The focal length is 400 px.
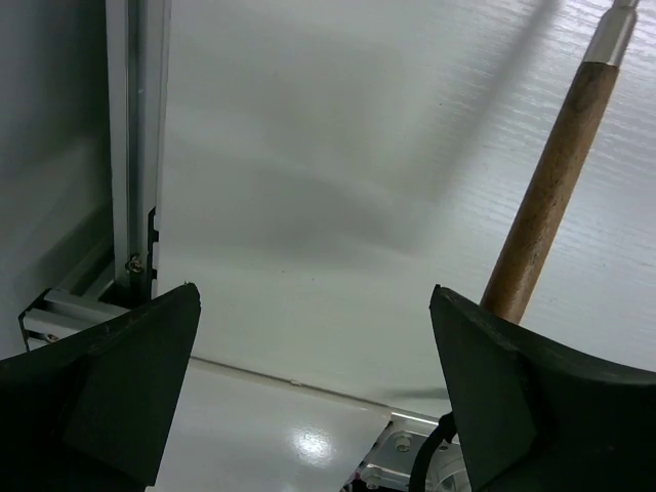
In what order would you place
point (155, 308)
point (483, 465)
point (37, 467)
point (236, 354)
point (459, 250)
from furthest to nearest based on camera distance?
1. point (236, 354)
2. point (459, 250)
3. point (155, 308)
4. point (483, 465)
5. point (37, 467)

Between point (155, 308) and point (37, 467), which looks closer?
point (37, 467)

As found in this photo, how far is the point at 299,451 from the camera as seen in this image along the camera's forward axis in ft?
0.99

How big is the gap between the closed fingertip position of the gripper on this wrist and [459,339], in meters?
0.06

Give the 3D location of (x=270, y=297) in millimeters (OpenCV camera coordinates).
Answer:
(-34, 28, 220)

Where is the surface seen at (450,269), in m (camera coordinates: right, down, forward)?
(0.058, 0.011, 0.198)

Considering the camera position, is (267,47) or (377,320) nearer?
(267,47)

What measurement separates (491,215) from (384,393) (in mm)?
140

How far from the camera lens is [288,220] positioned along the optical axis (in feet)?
0.62

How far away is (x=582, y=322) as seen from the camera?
210mm

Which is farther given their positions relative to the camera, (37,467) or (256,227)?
(256,227)

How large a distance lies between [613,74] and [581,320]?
5.54 inches

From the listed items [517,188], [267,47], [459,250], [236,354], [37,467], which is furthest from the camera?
[236,354]

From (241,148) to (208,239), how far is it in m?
0.05

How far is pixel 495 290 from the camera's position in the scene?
13.6cm

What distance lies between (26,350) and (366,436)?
0.770ft

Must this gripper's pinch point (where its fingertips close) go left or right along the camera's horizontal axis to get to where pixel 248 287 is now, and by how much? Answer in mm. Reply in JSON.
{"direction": "left", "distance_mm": 38}

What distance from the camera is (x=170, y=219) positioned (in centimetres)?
19.6

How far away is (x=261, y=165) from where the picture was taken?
0.17m

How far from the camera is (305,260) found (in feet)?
0.67

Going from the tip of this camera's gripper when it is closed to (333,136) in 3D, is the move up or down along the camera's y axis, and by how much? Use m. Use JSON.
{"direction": "up", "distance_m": 0.064}

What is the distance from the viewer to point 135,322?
0.352ft

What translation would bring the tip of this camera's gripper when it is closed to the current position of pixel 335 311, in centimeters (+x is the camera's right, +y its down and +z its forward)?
(0.9, 1.7, 7.2)

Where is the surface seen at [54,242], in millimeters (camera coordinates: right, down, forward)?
(-175, -3, 252)

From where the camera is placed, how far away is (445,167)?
0.17 meters

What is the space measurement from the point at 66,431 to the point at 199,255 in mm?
135

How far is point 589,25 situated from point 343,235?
0.399 ft
